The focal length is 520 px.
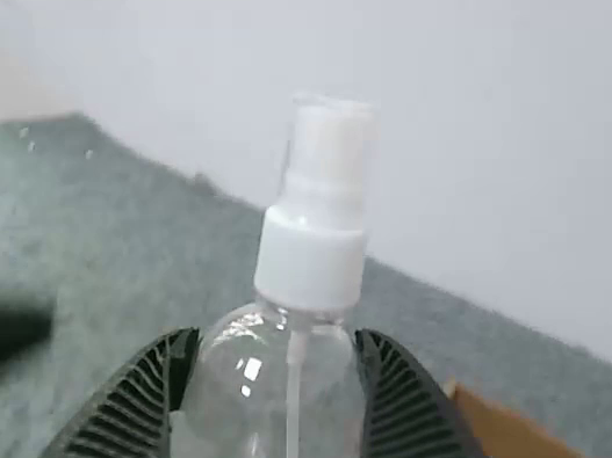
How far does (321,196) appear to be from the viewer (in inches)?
4.21

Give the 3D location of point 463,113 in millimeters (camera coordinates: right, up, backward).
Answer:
(142, 104, -475)

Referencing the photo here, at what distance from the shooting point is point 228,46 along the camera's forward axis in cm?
57.0

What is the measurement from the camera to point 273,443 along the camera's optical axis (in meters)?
0.115

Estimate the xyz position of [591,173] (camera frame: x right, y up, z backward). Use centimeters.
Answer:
(23.9, 4.7, -44.5)

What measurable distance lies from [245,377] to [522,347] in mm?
422

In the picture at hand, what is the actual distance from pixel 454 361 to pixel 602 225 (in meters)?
0.174

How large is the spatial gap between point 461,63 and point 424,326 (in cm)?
23.6

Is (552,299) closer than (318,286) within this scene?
No

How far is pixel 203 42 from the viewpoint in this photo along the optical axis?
586 mm

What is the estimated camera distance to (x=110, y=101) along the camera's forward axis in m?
0.692

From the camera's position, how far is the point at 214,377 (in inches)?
4.71

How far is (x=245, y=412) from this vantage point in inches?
4.57

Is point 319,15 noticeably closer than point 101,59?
Yes

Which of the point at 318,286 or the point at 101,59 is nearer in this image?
the point at 318,286

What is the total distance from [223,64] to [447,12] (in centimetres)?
24.9

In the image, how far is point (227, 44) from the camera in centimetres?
56.9
